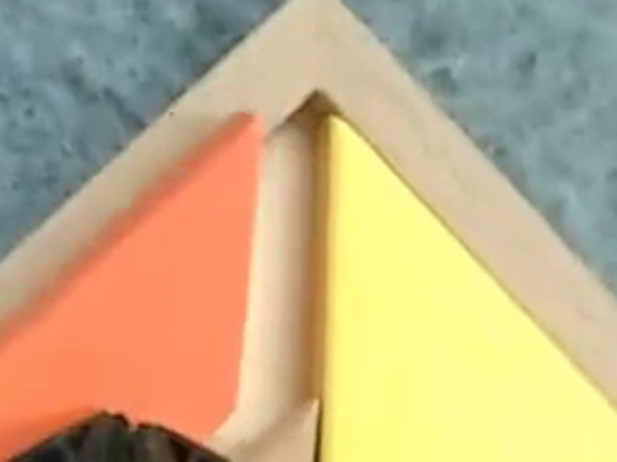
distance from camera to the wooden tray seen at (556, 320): 0.131 m
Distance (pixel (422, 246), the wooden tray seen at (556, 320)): 0.018 m
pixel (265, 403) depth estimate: 0.131 m
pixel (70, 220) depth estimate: 0.122 m
